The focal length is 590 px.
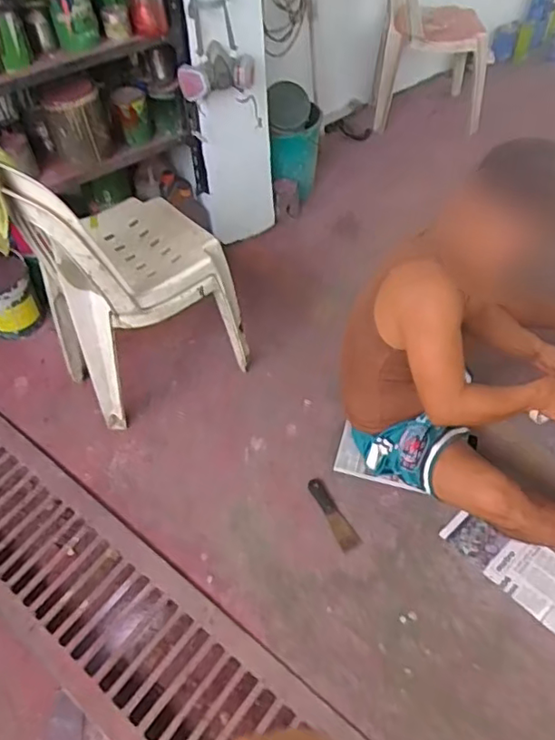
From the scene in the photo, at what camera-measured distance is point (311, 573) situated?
140.4 centimetres

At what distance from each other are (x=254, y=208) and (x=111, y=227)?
72.3 cm

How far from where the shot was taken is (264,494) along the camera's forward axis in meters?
1.536

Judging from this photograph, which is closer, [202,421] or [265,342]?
[202,421]

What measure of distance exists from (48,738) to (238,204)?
1688 mm

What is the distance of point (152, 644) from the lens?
52.66 inches

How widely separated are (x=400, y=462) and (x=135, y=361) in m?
0.856

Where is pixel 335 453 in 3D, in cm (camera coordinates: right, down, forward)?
(16.1, 23.1, 162.6)

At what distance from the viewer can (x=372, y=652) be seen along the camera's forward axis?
1275 mm

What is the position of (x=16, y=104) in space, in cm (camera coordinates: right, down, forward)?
(-78.9, -80.2, 178.8)

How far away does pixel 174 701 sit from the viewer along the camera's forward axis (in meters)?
1.259

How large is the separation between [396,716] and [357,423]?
637 millimetres

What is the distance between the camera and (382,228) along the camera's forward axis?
240.9cm

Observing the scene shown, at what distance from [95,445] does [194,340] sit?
1.455 feet

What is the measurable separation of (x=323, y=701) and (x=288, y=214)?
5.573 ft

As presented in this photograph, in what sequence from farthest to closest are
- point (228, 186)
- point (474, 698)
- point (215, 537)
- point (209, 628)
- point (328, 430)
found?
point (228, 186) → point (328, 430) → point (215, 537) → point (209, 628) → point (474, 698)

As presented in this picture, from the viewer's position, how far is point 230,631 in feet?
4.331

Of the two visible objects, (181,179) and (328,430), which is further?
(181,179)

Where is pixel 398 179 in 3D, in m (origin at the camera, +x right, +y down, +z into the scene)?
(0.513, -0.810, 2.507)

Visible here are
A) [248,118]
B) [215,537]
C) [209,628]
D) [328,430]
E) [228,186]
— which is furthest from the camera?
[228,186]

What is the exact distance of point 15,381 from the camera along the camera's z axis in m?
1.864

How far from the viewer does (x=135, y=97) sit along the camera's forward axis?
5.958 feet

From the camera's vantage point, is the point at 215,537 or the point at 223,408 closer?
the point at 215,537
